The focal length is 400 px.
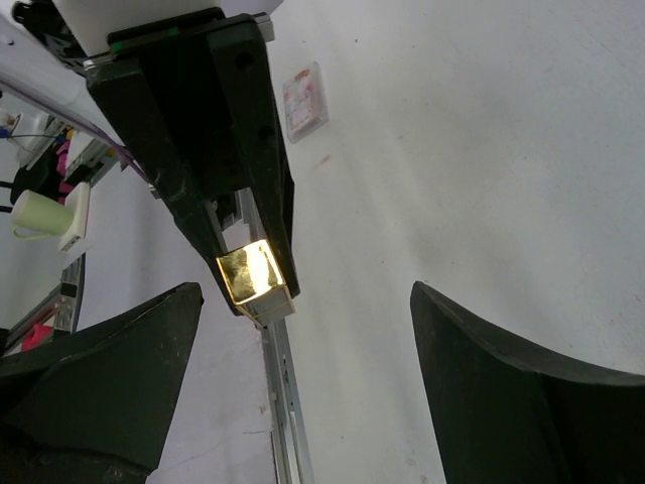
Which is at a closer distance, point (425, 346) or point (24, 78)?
point (425, 346)

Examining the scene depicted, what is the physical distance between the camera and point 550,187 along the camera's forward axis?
1.053 ft

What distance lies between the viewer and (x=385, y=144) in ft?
1.468

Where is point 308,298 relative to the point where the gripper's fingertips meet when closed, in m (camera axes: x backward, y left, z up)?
(-0.290, 0.009, -0.040)

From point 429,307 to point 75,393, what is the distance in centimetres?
9.8

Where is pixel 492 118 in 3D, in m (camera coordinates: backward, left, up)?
(-0.375, -0.162, 0.124)

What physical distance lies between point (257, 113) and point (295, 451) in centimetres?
33.5

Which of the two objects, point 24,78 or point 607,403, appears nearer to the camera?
point 607,403

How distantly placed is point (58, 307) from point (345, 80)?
2.476 feet

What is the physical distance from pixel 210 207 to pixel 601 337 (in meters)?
0.270

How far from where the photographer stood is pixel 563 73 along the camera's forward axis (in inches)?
13.63

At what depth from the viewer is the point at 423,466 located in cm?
30.9

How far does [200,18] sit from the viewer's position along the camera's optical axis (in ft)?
0.533

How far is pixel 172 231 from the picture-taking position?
68.1 cm

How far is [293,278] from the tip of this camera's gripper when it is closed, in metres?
0.048

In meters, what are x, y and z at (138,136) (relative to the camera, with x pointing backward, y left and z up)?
(-0.162, 0.076, 0.046)

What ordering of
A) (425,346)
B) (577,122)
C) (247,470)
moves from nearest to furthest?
1. (425,346)
2. (577,122)
3. (247,470)

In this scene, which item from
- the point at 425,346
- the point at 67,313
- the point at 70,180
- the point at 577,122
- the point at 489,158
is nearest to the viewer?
the point at 425,346

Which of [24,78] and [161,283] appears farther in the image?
[161,283]

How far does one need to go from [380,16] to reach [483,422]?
56.9 cm

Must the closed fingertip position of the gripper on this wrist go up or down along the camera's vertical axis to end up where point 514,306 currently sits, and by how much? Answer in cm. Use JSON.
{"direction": "down", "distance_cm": 2.9}

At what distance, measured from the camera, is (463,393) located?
97 mm

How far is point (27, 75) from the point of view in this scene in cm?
43.0

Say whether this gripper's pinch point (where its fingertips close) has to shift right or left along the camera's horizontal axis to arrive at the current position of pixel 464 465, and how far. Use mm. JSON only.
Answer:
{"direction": "right", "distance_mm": 41}

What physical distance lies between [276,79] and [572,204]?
491 mm

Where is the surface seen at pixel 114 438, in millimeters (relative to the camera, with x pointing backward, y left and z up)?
(-89, 47, -43)

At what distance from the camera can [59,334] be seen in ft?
2.606
